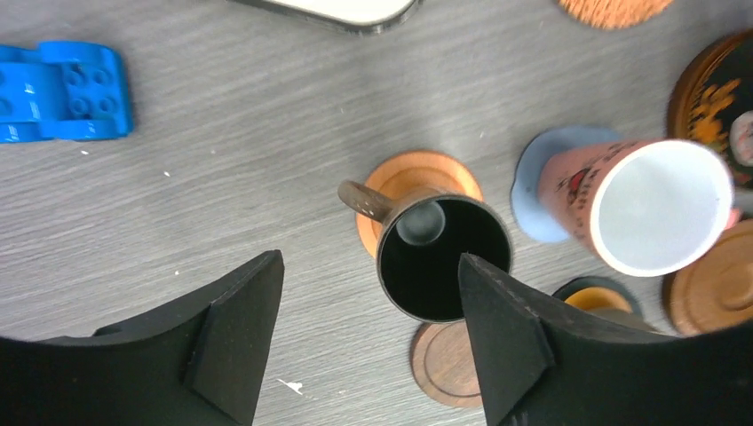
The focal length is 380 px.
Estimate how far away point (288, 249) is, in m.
0.279
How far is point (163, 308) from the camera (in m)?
0.089
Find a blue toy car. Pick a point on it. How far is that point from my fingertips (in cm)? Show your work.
Where the fingertips would meet: pixel (368, 261), depth ≈ 14.9 cm
Blue toy car: pixel (64, 83), depth ≈ 22.8 cm
Forward = object depth - fingertip depth = 22.8 - 14.9 = 7.9 cm
Right of the fingertips ≈ -18.5 cm
Down from the fingertips ≈ -9.7 cm
Distance = sqrt(forward^2 + right^2 + down^2) = sqrt(7.9^2 + (-18.5)^2 + (-9.7)^2) = 22.3 cm
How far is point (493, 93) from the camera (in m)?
0.258
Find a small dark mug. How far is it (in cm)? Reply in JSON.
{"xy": [440, 225], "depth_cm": 26.5}
